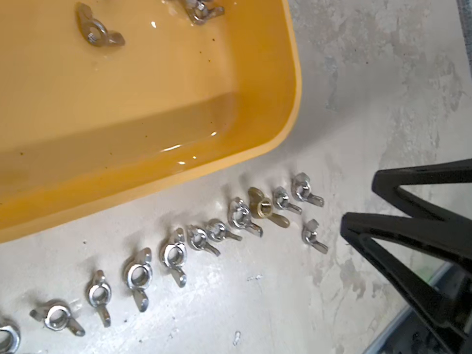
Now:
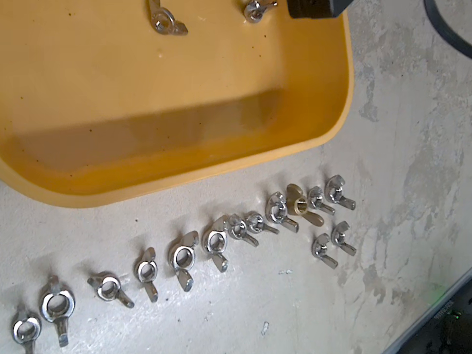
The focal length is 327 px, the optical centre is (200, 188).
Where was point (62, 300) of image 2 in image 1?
[6, 336]
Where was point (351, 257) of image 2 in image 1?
[324, 254]
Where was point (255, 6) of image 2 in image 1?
[199, 8]
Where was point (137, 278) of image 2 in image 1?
[89, 303]
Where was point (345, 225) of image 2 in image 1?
[315, 223]
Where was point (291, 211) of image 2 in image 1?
[255, 215]
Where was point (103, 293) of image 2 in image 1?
[52, 323]
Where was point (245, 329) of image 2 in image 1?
[215, 342]
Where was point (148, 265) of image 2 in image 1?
[100, 288]
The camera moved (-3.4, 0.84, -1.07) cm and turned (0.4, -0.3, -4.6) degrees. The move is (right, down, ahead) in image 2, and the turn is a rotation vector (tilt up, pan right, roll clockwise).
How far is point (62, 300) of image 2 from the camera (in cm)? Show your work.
In image 1: (6, 336)
Lens distortion: small, but non-square pixels can throw off triangulation
Depth by eye ≈ 20.6 cm
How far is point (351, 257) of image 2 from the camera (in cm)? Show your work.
In image 1: (324, 254)
Lens distortion: small, but non-square pixels can throw off triangulation
Depth by eye ≈ 34.0 cm
